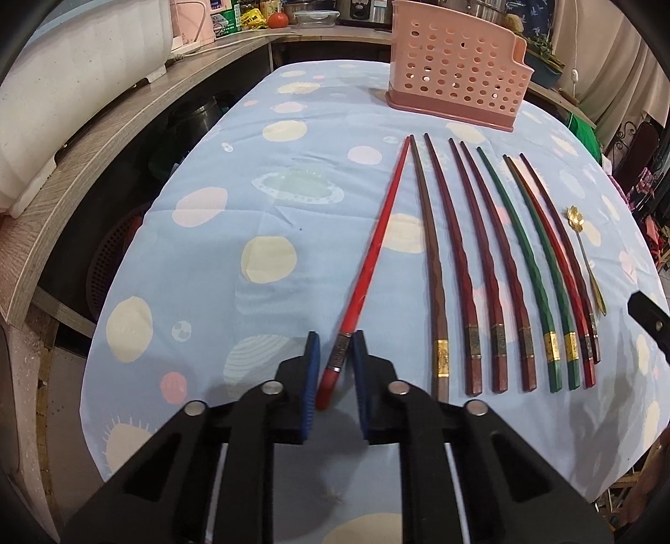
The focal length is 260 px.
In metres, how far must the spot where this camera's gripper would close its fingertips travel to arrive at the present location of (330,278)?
0.035

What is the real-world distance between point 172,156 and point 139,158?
12.5 cm

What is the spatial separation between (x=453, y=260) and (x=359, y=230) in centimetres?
6.4

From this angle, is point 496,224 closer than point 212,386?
No

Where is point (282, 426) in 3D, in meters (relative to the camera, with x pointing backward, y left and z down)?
(-0.066, 0.016, 0.046)

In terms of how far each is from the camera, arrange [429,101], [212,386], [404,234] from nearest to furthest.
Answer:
1. [212,386]
2. [404,234]
3. [429,101]

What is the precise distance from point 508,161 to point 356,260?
212 millimetres

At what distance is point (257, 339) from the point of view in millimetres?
127

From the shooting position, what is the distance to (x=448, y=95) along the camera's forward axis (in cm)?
23.2

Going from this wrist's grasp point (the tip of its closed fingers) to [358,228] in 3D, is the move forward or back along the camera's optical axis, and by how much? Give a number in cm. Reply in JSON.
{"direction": "forward", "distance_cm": 3.3}

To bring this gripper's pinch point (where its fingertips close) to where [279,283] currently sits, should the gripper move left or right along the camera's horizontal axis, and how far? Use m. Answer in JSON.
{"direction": "left", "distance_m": 0.031}

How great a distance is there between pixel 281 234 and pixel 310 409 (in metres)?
0.112

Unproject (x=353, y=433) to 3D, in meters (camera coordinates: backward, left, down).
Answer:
(-0.104, -0.008, 0.076)

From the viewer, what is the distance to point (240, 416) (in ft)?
0.209

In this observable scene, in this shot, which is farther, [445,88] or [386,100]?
[386,100]

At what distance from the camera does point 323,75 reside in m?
0.332

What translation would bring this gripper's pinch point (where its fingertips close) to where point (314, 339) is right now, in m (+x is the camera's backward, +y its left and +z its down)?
(0.012, 0.010, -0.003)

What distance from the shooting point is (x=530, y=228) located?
0.168 m

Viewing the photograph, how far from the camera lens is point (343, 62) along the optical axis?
39.0cm

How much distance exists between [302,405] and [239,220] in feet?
0.438

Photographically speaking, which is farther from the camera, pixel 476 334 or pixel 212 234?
pixel 212 234

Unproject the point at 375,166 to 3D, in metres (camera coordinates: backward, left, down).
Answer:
(-0.196, -0.033, -0.086)

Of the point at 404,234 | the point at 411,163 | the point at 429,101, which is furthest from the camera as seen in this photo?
the point at 429,101

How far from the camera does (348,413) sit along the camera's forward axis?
10.9 centimetres

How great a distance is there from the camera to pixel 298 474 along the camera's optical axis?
0.093 meters

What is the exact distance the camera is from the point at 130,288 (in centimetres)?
14.1

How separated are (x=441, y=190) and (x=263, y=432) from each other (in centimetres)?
19.3
